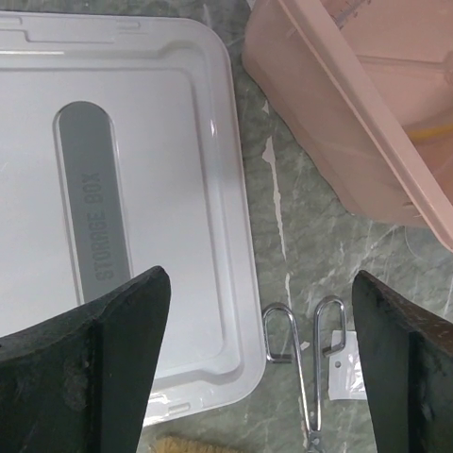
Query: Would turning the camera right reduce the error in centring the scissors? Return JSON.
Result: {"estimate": "yes"}
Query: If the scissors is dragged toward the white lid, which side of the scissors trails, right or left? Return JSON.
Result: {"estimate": "right"}
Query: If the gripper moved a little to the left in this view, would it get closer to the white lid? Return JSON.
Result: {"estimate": "yes"}
